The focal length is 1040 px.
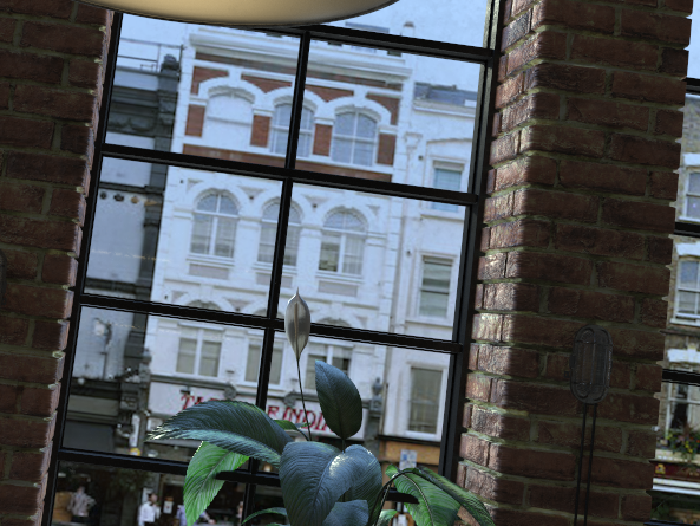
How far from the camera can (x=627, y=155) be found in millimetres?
2244

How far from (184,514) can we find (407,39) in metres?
1.19

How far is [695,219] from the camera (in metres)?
2.59

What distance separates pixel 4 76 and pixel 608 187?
4.10 ft

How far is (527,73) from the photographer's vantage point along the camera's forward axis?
7.47 feet

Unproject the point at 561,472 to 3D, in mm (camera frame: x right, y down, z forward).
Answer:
(413, 413, 2181)

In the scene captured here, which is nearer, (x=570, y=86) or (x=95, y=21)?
(x=95, y=21)

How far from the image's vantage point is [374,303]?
2.42 meters

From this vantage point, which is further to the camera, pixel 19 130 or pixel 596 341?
pixel 596 341

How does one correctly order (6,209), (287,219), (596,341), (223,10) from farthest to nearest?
1. (287,219)
2. (596,341)
3. (6,209)
4. (223,10)

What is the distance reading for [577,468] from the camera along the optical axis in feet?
7.21

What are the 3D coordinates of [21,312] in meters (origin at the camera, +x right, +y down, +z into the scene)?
(-0.64, 0.10, 1.97)

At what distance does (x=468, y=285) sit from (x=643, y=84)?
0.57 m

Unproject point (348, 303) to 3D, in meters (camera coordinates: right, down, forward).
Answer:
(0.00, 0.09, 2.40)

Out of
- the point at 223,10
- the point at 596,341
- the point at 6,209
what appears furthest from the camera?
the point at 596,341

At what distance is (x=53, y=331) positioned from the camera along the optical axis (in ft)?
6.49

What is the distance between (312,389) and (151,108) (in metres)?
0.74

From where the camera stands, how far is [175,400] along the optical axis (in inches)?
90.9

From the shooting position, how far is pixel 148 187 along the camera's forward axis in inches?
91.3

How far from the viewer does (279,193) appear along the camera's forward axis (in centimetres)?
238

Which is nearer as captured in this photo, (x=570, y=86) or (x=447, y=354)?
(x=570, y=86)

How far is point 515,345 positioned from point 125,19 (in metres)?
1.12

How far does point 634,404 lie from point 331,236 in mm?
720
